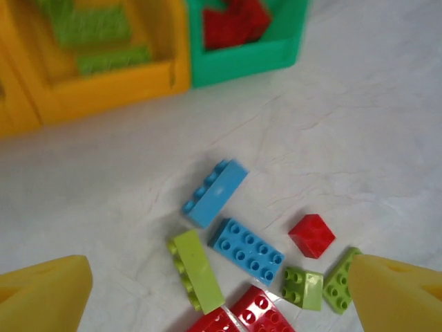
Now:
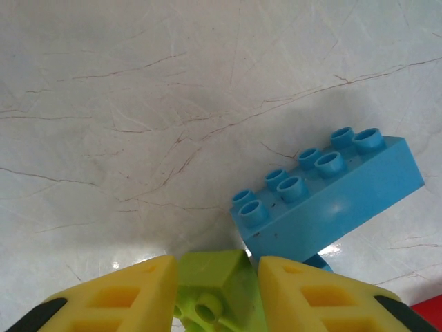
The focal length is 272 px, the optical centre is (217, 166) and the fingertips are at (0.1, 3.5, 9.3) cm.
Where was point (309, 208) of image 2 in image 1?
[209, 195]
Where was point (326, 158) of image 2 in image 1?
[211, 174]
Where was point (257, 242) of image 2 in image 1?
[195, 212]
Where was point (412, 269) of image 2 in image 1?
[280, 213]
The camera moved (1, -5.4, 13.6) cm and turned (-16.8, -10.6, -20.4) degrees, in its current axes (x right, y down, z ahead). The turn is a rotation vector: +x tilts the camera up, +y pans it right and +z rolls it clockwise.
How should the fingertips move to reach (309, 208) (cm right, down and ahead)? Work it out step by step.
In image 1: (209, 195)
Lens distortion: small
Corrected for the turn = (209, 195) rotated by (16.8, 10.6, 20.4) degrees = (264, 120)
Disparity in y = 120 - 208 = -88 px
Pixels from centre = 120 - 166 = -46 px
Depth = (focal length · move down - pixels from centre · move ahead) / disparity = (272 · (-5.4) - (-46) · 13.6) / (-88) = (-1468.8 - (-625.6)) / (-88) = -843.2 / (-88) = 9.6 cm
Right of the camera = (x - centre x) · depth / focal length = (309 - 217) · 9.6 / 272 = 3.2 cm
Down from the camera = (y - centre y) · depth / focal length = (208 - 166) · 9.6 / 272 = 1.5 cm
From the fingertips = (right, down, depth) - fingertips = (3.2, 1.5, 9.6) - (0.1, 3.5, 9.3) = (3.1, -2.0, 0.3) cm
Between the fingers? maybe
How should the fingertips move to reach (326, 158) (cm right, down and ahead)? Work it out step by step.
In image 1: (211, 174)
Lens distortion: small
Corrected for the turn = (211, 174) rotated by (16.8, 10.6, 20.4) degrees = (274, 100)
Disparity in y = 100 - 158 = -58 px
Pixels from centre = 100 - 166 = -66 px
Depth = (focal length · move down - pixels from centre · move ahead) / disparity = (272 · (-5.4) - (-66) · 13.6) / (-58) = (-1468.8 - (-897.6)) / (-58) = -571.2 / (-58) = 9.8 cm
Right of the camera = (x - centre x) · depth / focal length = (326 - 217) · 9.8 / 272 = 3.9 cm
Down from the camera = (y - centre y) · depth / focal length = (158 - 166) · 9.8 / 272 = -0.3 cm
From the fingertips = (right, down, depth) - fingertips = (3.9, -0.3, 9.8) - (0.1, 3.5, 9.3) = (3.8, -3.8, 0.5) cm
Between the fingers? no
